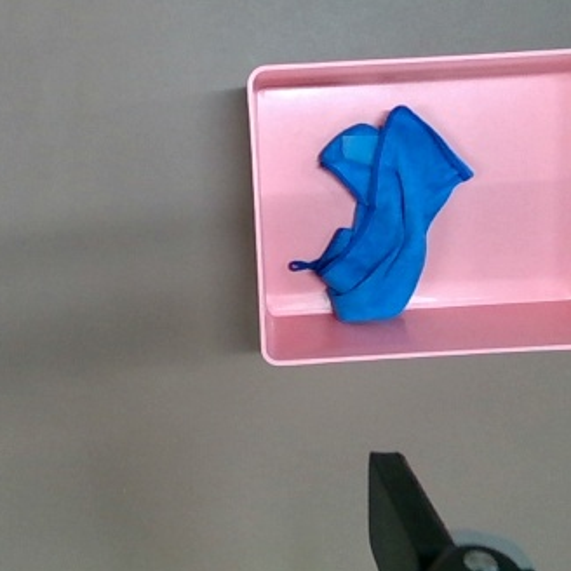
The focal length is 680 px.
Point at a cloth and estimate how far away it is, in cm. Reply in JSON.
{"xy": [397, 167], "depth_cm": 59.8}
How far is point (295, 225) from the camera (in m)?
0.632
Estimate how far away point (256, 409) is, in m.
0.664
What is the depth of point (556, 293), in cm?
63.7
